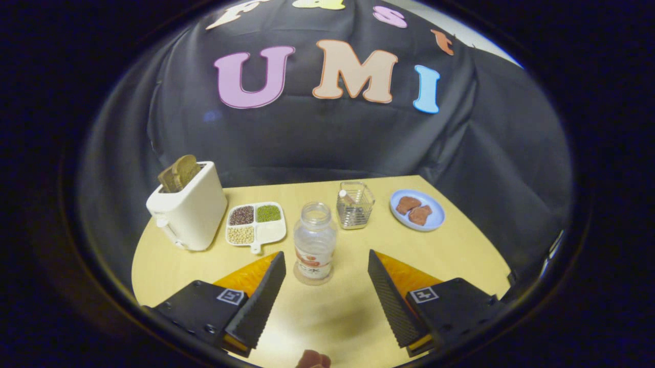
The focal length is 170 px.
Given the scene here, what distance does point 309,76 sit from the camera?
46.2cm

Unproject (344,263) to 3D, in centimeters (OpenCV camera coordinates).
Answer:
(2.9, 17.7, 32.4)

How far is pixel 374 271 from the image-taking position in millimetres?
123

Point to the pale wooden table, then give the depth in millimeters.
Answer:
(461, 255), 319 millimeters

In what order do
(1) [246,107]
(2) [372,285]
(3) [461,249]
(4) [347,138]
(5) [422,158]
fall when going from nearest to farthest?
(2) [372,285] → (3) [461,249] → (1) [246,107] → (4) [347,138] → (5) [422,158]

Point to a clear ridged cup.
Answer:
(355, 205)

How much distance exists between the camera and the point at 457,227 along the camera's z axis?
0.430 meters

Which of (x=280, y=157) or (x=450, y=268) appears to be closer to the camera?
(x=450, y=268)

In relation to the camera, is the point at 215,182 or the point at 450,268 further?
the point at 215,182

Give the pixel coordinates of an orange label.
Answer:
[313, 261]

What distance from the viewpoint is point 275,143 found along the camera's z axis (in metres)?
0.596

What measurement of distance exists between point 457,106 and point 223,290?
1.181m

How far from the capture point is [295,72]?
438 mm

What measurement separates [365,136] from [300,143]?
0.272 metres

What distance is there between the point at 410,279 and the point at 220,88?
73.7cm

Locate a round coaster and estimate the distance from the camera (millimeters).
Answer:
[311,281], 273 millimeters

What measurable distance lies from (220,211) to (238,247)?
13.3cm

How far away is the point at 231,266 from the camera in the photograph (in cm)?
27.5

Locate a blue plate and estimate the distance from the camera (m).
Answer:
(434,221), 0.438 m

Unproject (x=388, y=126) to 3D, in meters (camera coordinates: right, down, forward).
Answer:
(0.253, -0.323, 0.659)

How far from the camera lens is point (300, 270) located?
0.278 metres

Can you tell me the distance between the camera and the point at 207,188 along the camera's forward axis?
31.5cm
